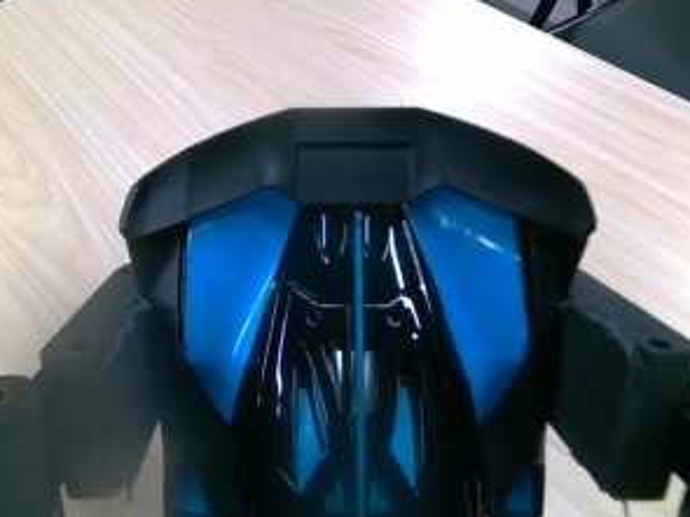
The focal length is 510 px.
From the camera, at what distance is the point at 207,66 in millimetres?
358

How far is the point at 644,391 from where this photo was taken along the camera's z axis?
6.7cm

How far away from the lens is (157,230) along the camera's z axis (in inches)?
2.93

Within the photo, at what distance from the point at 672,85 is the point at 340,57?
20.60 inches

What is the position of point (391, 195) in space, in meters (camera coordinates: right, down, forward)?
(0.007, -0.009, 0.077)

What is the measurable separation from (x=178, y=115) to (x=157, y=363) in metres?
0.289

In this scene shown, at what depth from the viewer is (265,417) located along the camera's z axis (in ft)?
0.258

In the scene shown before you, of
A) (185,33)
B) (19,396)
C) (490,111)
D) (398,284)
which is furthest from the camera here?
(185,33)

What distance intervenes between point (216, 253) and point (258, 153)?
0.016 metres

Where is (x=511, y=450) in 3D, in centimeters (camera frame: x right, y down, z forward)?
(2.5, 2.9, 8.1)

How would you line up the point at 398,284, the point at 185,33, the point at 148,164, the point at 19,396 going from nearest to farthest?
the point at 19,396 < the point at 398,284 < the point at 148,164 < the point at 185,33

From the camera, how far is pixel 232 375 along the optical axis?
0.251 feet

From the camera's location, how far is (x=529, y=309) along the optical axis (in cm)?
8.0

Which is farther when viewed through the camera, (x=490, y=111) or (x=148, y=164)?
(x=490, y=111)

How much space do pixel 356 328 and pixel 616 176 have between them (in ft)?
0.929

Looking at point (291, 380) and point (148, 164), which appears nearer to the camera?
point (291, 380)

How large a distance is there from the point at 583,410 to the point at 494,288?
21mm

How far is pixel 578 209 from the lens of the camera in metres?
0.078

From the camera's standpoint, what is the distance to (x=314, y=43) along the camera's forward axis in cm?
37.4

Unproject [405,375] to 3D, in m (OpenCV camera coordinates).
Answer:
(0.009, 0.018, 0.080)

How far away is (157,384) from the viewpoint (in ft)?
0.254

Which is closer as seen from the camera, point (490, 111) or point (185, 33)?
point (490, 111)

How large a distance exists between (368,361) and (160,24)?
0.394 metres
